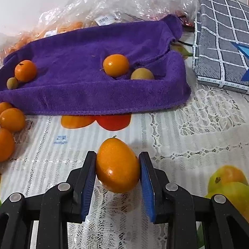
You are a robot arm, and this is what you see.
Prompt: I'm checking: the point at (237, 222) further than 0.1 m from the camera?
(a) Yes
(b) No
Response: b

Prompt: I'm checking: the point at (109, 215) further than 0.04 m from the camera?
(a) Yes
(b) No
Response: a

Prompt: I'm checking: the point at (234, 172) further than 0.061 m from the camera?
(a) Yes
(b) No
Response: a

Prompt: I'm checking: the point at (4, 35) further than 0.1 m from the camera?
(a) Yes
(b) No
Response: a

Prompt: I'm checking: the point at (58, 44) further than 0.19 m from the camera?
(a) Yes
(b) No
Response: a

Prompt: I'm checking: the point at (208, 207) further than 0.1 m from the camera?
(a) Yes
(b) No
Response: b

